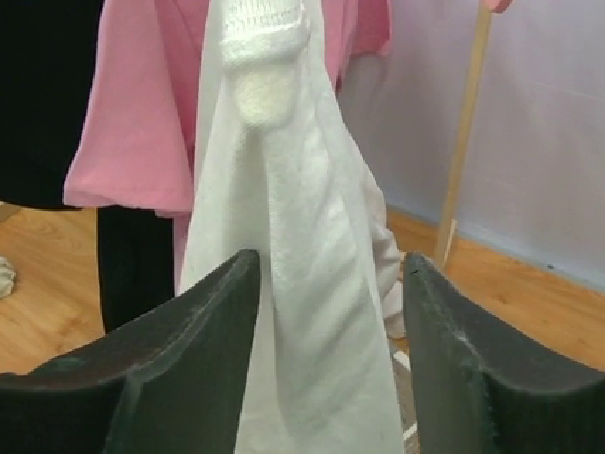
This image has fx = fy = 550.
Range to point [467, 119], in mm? 537 mm.
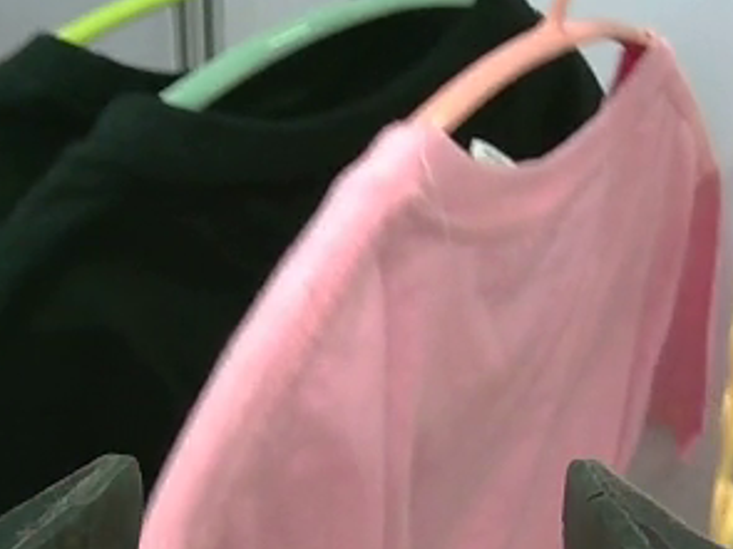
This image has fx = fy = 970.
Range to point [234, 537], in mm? 228 mm.
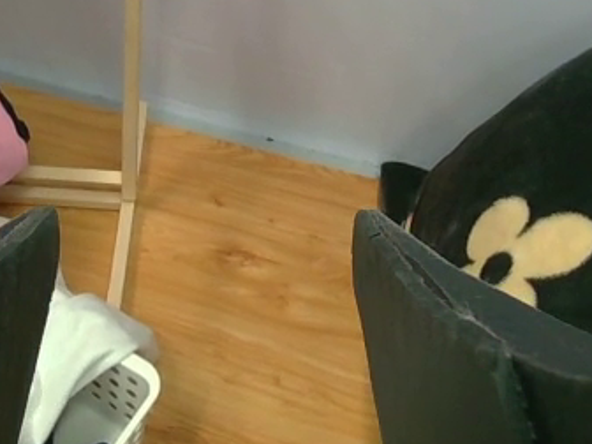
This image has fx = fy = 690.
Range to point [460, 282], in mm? 106 mm.
